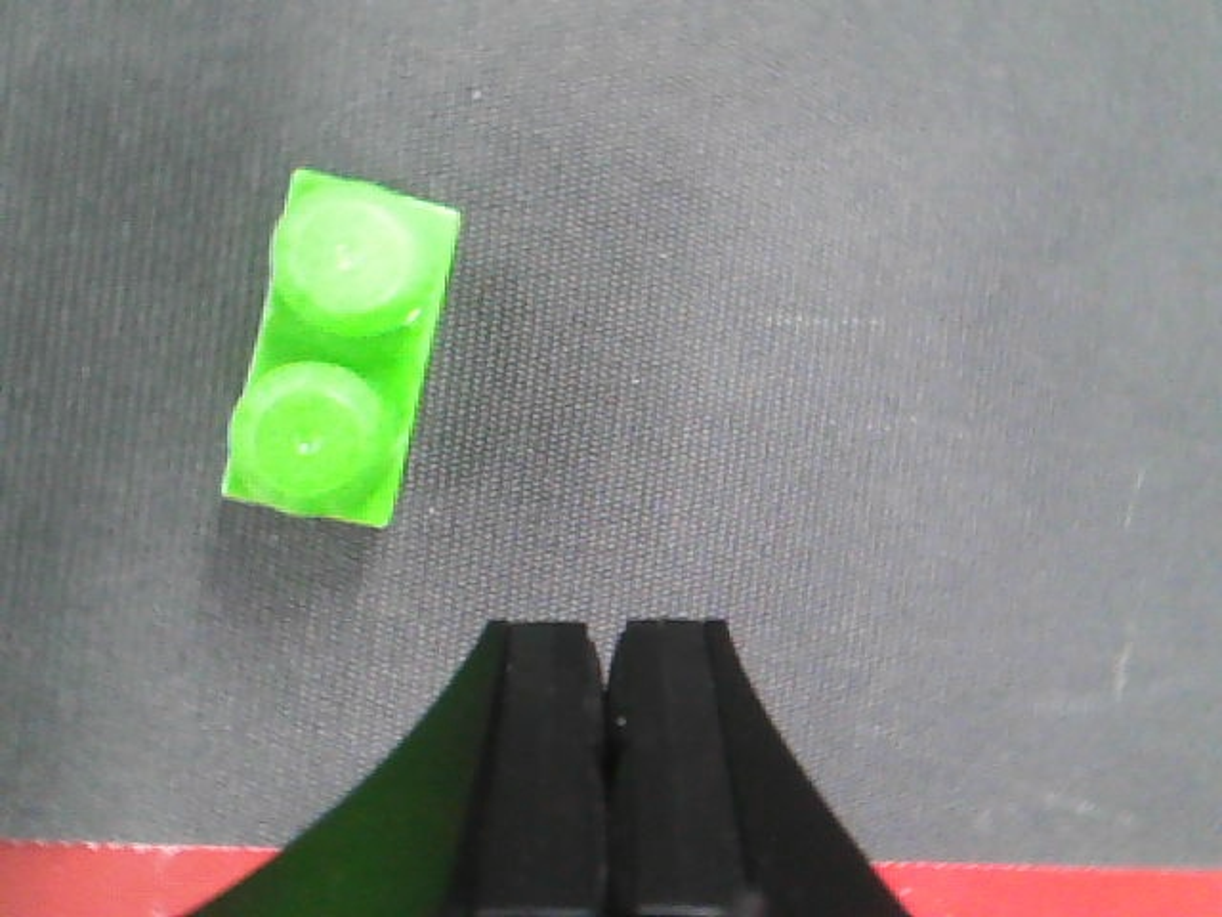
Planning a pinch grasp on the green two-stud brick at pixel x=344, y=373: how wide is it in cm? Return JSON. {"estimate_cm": 3.1}
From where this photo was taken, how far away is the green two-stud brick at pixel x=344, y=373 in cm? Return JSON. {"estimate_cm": 17.3}
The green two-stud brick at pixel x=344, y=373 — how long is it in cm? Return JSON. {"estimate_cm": 6.1}
